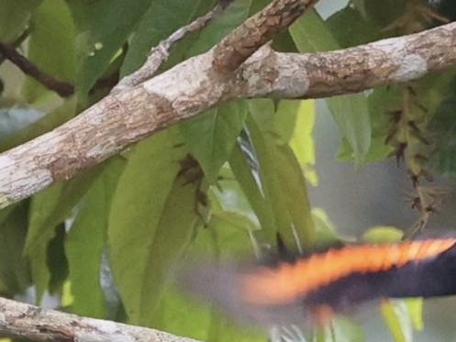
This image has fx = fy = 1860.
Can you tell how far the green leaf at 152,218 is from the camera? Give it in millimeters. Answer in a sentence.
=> In this image, the depth of the green leaf at 152,218 is roughly 854 millimeters.
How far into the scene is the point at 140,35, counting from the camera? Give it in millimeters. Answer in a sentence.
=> The point at 140,35 lies at roughly 820 millimeters from the camera.
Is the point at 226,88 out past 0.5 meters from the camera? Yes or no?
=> yes
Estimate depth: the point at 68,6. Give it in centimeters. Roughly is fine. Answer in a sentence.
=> The point at 68,6 lies at roughly 96 centimeters from the camera.
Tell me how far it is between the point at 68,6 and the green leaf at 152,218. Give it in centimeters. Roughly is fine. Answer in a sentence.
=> The distance from the point at 68,6 to the green leaf at 152,218 is 17 centimeters.
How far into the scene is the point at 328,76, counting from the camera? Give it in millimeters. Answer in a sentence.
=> Looking through the camera, the point at 328,76 is about 765 millimeters away.
